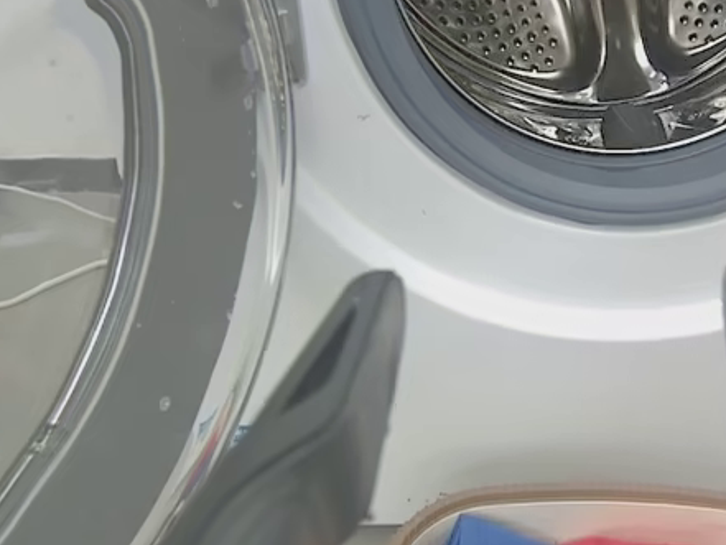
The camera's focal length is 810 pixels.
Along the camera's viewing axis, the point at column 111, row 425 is 14.7 inches out.
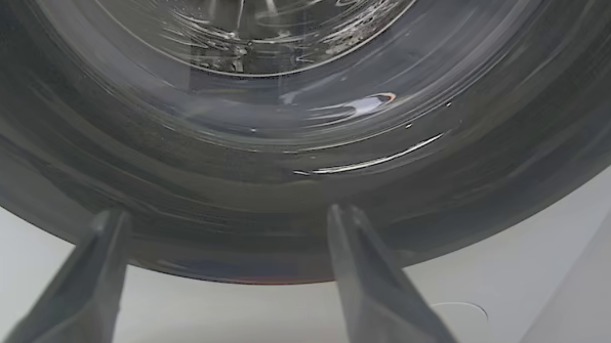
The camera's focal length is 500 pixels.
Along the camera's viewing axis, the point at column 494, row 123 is 13.0 inches out.
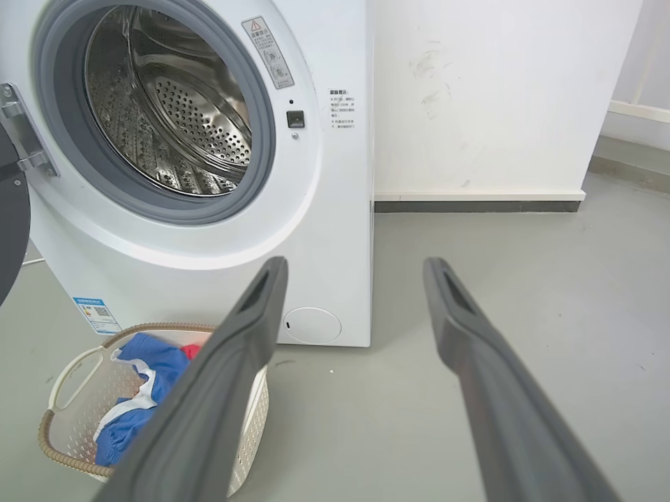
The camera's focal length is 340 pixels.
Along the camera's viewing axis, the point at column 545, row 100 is 36.5 inches out.
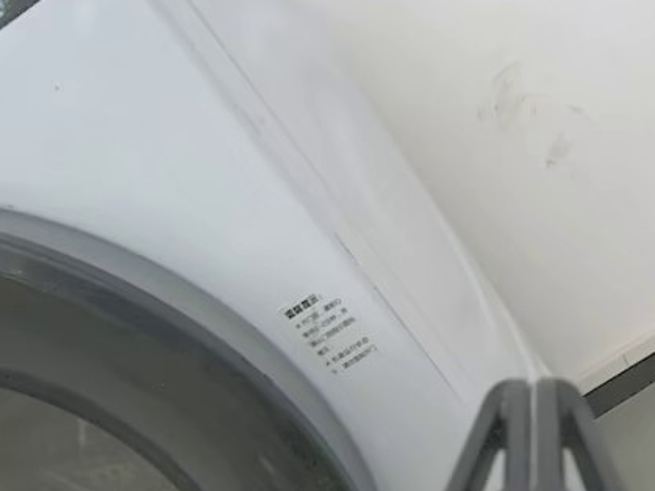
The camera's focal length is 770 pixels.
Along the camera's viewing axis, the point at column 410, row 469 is 17.9 inches out.
